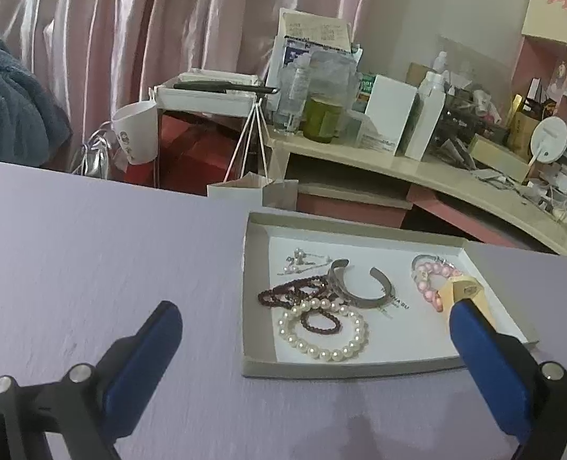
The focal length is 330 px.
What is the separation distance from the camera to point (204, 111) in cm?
59.8

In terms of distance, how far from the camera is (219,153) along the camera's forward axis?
2.367 ft

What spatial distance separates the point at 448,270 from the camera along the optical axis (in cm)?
35.8

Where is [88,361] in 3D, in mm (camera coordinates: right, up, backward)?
(-147, -98, -196)

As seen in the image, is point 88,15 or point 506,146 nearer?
point 88,15

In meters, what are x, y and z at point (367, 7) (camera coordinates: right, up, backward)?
(0.233, 0.661, -0.779)

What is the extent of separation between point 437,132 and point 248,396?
3.138 feet

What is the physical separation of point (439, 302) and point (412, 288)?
0.123ft

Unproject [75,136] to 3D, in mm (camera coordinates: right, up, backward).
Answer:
(-734, 310, -935)

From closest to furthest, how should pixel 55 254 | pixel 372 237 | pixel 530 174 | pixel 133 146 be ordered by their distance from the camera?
1. pixel 55 254
2. pixel 372 237
3. pixel 133 146
4. pixel 530 174

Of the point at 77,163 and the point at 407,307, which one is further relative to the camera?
the point at 77,163

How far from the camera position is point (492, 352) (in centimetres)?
7.5

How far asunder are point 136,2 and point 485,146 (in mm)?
1148

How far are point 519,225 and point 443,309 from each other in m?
0.52

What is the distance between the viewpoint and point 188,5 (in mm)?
791

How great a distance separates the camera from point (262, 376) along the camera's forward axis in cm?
21.7

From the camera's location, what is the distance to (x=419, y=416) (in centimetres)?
20.5

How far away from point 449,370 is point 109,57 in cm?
112.5

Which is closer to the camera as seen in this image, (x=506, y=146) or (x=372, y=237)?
(x=372, y=237)

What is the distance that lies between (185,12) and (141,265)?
876mm

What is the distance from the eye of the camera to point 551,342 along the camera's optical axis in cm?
28.0

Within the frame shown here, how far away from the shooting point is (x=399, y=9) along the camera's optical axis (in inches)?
33.35

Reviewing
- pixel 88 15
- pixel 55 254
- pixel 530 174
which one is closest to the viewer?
pixel 55 254
